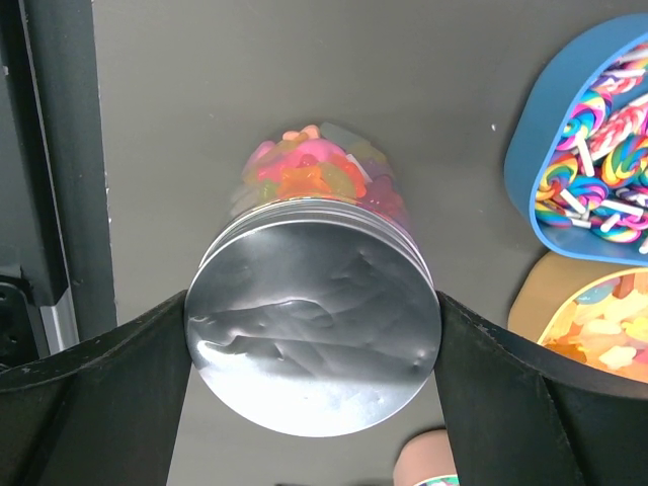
Measure how far the round metal lid is from the gripper's fingertips.
A. 1.1 inches
B. 1.9 inches
A
